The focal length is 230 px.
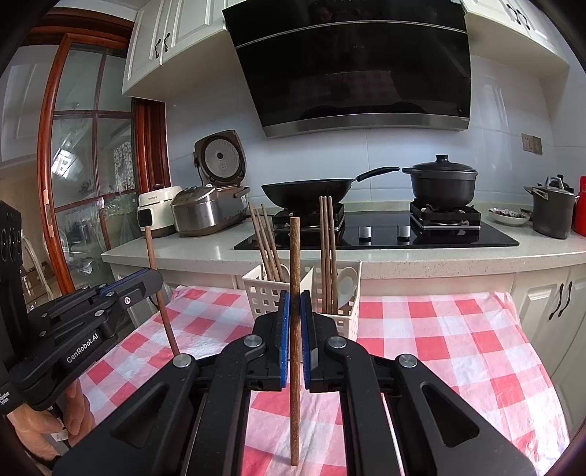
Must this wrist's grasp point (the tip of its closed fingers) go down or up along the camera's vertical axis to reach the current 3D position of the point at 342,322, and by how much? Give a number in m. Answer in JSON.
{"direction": "down", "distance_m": 0.062}

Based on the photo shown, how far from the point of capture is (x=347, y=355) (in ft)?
0.23

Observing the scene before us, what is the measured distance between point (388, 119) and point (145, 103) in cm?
145.2

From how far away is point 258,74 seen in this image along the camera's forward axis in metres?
0.71

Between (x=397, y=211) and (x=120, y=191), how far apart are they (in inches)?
60.51

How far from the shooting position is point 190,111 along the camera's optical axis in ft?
3.56

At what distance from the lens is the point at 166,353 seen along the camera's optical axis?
0.35 meters

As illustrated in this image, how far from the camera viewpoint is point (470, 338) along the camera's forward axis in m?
0.28

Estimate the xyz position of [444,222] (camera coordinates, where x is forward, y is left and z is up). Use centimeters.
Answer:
(57.0, -44.8, 6.0)

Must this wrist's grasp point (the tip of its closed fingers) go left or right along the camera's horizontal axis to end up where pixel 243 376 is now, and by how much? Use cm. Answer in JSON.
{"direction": "left", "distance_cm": 1.7}

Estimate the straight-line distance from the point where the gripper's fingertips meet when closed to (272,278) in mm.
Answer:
224

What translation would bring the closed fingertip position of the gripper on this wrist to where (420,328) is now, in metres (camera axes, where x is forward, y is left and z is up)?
(0.219, -0.230, -0.122)

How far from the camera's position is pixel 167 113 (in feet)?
3.73

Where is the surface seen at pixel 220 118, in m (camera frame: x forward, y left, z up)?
(1.053, 0.400, 0.673)

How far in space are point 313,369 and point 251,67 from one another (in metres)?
0.98

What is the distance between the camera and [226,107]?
102.3 cm

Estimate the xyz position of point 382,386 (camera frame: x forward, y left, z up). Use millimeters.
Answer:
(65, -32, -52)

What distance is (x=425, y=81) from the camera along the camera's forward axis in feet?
1.93

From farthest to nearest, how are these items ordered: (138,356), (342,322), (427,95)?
(427,95), (138,356), (342,322)

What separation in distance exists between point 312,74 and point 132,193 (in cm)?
128.2

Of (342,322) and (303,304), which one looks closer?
(303,304)

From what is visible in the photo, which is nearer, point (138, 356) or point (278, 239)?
point (138, 356)

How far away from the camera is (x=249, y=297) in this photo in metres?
0.31

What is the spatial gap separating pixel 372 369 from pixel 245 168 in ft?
3.43

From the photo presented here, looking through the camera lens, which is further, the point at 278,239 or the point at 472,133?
the point at 472,133

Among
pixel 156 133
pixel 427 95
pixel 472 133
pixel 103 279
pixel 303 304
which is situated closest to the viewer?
pixel 303 304

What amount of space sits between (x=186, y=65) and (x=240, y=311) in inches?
44.21
